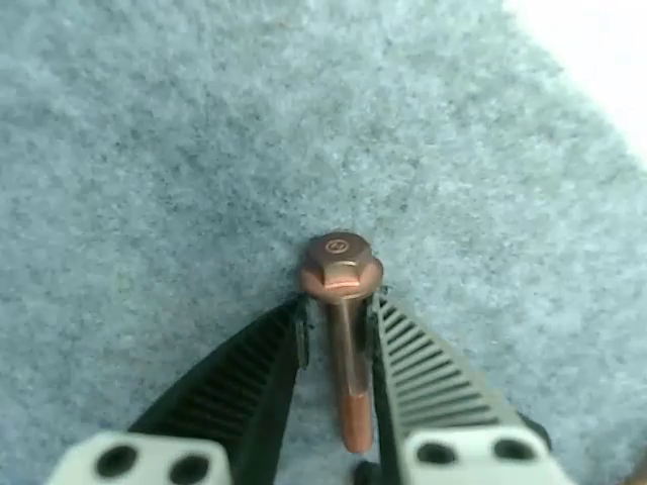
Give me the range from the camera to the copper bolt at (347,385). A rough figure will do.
Approximately 12 cm.

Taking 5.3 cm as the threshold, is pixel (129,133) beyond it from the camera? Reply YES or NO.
YES

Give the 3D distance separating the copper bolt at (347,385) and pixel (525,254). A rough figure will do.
The distance is about 6 cm.

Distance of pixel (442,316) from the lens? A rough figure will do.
Roughly 13 cm.

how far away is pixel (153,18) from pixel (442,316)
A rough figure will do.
I get 10 cm.

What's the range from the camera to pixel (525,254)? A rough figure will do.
It's about 12 cm away.

